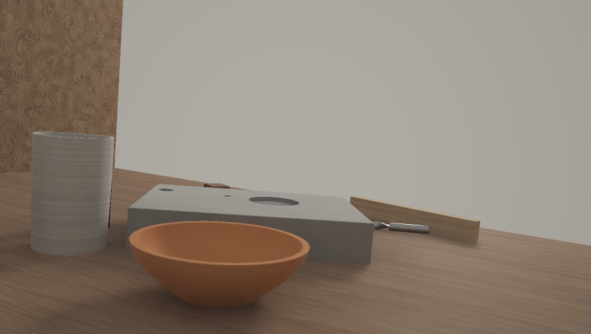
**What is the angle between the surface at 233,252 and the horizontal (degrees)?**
46°.

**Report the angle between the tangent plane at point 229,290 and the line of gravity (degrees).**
43°.

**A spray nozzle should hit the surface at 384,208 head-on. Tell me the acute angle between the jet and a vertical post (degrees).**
90°.

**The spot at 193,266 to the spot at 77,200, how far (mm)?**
174 millimetres.

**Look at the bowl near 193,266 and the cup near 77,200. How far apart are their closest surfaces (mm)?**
78 millimetres.

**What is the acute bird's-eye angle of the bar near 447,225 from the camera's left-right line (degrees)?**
43°.

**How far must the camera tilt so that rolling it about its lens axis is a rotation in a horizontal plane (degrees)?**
85°.

